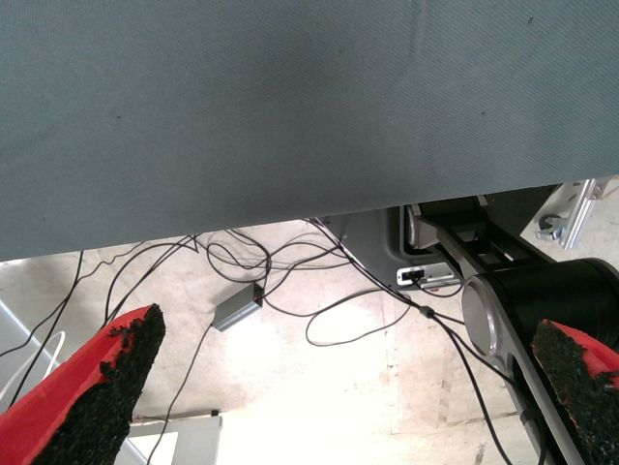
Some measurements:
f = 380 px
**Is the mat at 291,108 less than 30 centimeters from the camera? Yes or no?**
Yes

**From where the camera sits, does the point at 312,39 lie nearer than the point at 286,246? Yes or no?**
Yes

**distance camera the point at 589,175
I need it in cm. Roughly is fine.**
19

